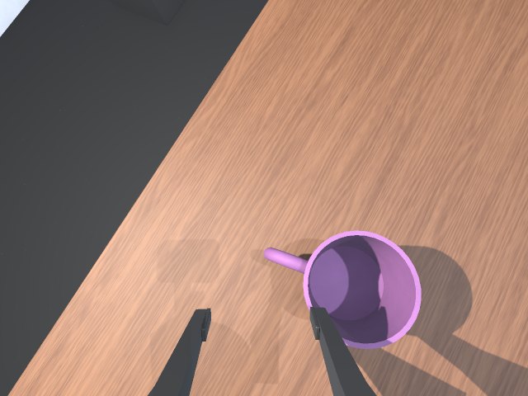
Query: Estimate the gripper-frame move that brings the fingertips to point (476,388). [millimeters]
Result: right: 174 mm, down: 92 mm, forward: 30 mm
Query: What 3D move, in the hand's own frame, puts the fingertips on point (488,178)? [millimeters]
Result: right: 214 mm, up: 65 mm, forward: 105 mm
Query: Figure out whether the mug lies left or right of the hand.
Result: right
